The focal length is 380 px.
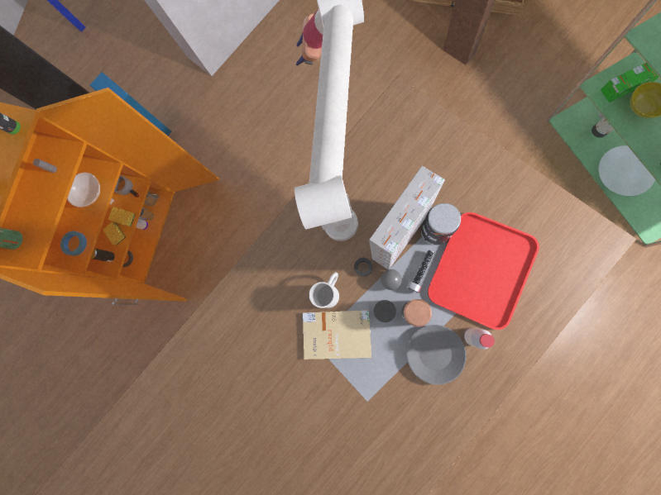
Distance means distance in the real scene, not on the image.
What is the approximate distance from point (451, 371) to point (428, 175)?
1.714ft

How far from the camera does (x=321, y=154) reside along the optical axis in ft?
2.105

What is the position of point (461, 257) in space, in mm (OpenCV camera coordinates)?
(356, 27, 1040)

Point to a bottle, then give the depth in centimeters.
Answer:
(478, 338), 88.6 centimeters

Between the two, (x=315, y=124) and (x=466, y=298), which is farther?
(x=466, y=298)

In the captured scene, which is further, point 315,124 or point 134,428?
point 134,428

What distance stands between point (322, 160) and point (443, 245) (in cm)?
54.6

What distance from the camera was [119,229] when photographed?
1.939 meters

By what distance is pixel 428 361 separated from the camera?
1.007m

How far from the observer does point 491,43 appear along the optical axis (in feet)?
6.905

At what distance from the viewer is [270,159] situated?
2164 mm

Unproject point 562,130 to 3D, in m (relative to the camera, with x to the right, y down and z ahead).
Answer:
(1.194, -0.601, 1.970)

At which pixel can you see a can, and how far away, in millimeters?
(416,312), 916 millimeters

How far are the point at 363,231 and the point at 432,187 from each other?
339 millimetres

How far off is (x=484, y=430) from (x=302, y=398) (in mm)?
1196

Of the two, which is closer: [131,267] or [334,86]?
[334,86]

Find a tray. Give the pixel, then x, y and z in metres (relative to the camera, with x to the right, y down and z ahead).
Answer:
[483,270], at (0.411, 0.062, 1.027)

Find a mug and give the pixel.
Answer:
(325,293)

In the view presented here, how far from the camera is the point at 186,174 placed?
2.026 metres

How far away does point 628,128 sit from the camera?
1623 millimetres

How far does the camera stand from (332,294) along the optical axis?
106.8 centimetres
